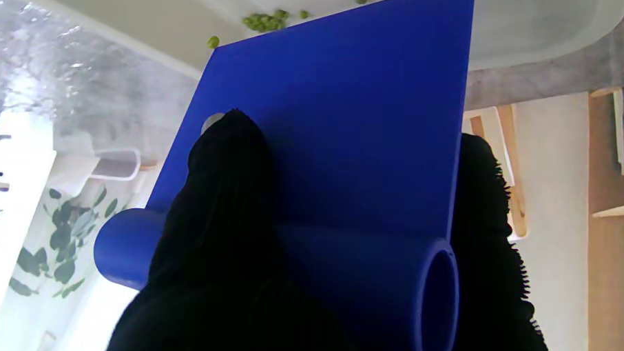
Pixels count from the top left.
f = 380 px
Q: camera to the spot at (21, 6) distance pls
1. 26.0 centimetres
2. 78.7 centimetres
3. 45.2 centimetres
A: 1
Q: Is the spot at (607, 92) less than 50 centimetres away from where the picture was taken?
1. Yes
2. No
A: 1
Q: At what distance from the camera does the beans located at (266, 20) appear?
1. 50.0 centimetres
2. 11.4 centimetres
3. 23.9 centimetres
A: 3
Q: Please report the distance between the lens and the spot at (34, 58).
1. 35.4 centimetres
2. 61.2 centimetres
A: 1
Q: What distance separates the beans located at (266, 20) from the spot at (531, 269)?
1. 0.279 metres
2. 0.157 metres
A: 1
